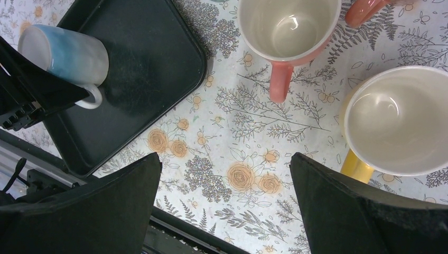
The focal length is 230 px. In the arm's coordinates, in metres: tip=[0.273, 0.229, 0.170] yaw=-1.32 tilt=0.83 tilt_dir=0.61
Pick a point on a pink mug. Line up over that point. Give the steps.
Pink mug: at (288, 26)
Going straight down, the gripper lands at: (272, 130)
Offset right in the image ≈ 0.018 m
Offset up in the image ≈ 0.128 m
Image right, in the arm's axes = (cos(yaw), sin(yaw)) = (cos(-1.32), sin(-1.32)) = (0.248, -0.969)
Image up, in the arm's axes = (-sin(yaw), cos(yaw)) = (0.969, 0.248)
Move = offset right × image right + offset up × image up = 0.018 × (0.248, -0.969) + 0.128 × (0.969, 0.248) = (0.128, 0.014) m
Goal = tip + move = (0.273, 0.229) + (0.128, 0.014) = (0.401, 0.243) m
Length of the move = √(0.128² + 0.014²) = 0.129 m
Lined up before the move (within 0.02 m)? 0.129 ≥ 0.02, so no
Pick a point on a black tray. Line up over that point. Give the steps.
Black tray: at (142, 68)
Going straight down, the gripper lands at: (272, 130)
Offset right in the image ≈ -0.204 m
Offset up in the image ≈ 0.093 m
Image right, in the arm's axes = (cos(yaw), sin(yaw)) = (cos(-1.32), sin(-1.32)) = (0.248, -0.969)
Image up, in the arm's axes = (-sin(yaw), cos(yaw)) = (0.969, 0.248)
Move = offset right × image right + offset up × image up = -0.204 × (0.248, -0.969) + 0.093 × (0.969, 0.248) = (0.040, 0.221) m
Goal = tip + move = (0.273, 0.229) + (0.040, 0.221) = (0.313, 0.450) m
Length of the move = √(0.040² + 0.221²) = 0.225 m
Lined up before the move (within 0.02 m)? 0.225 ≥ 0.02, so no
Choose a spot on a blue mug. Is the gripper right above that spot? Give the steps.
Blue mug: at (66, 52)
Going straight down, the gripper lands at: (272, 130)
Offset right in the image ≈ -0.275 m
Offset up in the image ≈ 0.110 m
Image right, in the arm's axes = (cos(yaw), sin(yaw)) = (cos(-1.32), sin(-1.32)) = (0.248, -0.969)
Image up, in the arm's axes = (-sin(yaw), cos(yaw)) = (0.969, 0.248)
Move = offset right × image right + offset up × image up = -0.275 × (0.248, -0.969) + 0.110 × (0.969, 0.248) = (0.038, 0.294) m
Goal = tip + move = (0.273, 0.229) + (0.038, 0.294) = (0.311, 0.523) m
Length of the move = √(0.038² + 0.294²) = 0.296 m
Lined up (within 0.02 m)? 0.296 ≥ 0.02, so no
